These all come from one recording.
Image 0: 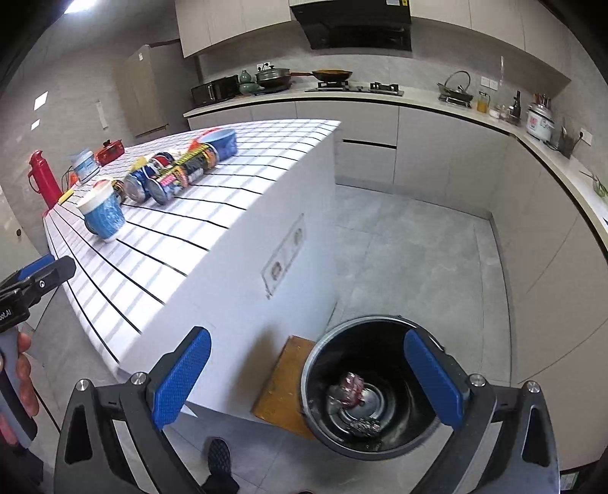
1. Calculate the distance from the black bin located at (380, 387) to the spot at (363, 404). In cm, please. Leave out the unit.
6
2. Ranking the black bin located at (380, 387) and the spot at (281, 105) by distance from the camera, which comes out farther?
spot at (281, 105)
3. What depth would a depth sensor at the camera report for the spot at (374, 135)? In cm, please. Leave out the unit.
145
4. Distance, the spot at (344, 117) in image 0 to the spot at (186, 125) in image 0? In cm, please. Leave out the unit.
179
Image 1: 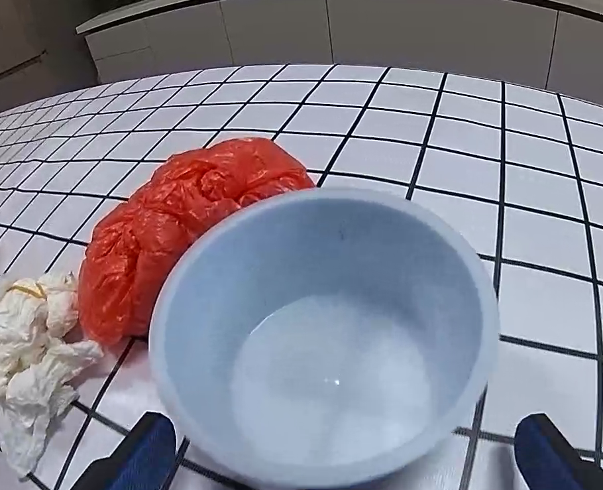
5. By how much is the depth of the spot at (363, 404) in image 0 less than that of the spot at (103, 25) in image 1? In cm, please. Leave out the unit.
116
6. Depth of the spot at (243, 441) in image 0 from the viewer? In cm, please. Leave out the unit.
74
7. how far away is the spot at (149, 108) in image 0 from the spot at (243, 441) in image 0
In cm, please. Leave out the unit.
293
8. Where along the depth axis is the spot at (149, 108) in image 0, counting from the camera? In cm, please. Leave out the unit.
167
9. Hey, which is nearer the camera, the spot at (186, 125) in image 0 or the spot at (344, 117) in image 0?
spot at (344, 117) in image 0
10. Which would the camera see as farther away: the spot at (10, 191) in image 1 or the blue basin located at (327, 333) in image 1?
spot at (10, 191) in image 1
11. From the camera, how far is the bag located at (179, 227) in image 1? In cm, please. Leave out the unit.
14
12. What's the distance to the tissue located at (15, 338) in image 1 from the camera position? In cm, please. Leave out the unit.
13
